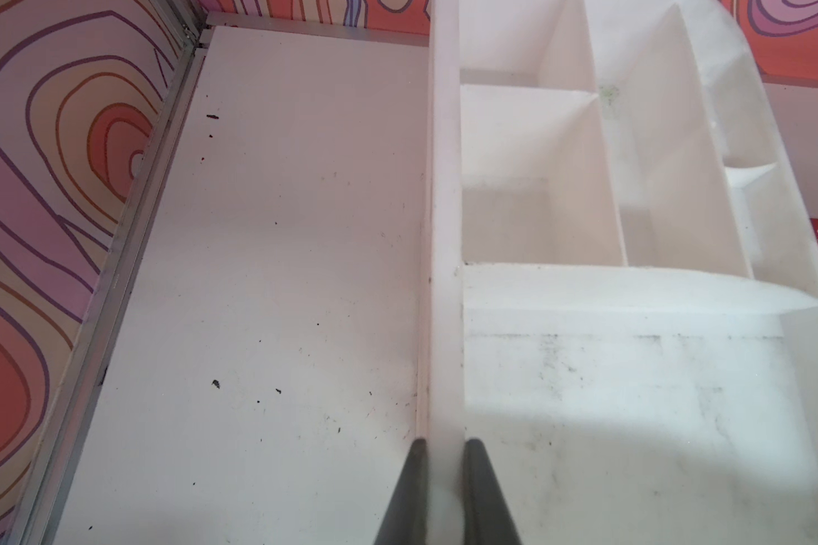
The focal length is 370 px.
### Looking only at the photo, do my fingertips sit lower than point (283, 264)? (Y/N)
Y.

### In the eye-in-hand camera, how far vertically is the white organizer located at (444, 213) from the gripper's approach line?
Up by 4.9 cm.

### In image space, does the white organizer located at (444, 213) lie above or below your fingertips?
Above.

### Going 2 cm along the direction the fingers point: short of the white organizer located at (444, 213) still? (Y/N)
Y.

